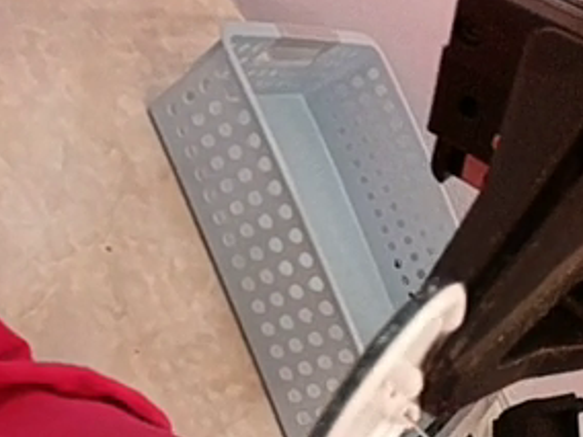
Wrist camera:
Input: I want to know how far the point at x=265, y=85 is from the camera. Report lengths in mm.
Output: 541 millimeters
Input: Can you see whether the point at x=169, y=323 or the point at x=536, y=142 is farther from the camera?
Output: The point at x=169, y=323
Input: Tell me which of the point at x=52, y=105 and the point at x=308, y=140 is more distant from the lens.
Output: The point at x=308, y=140
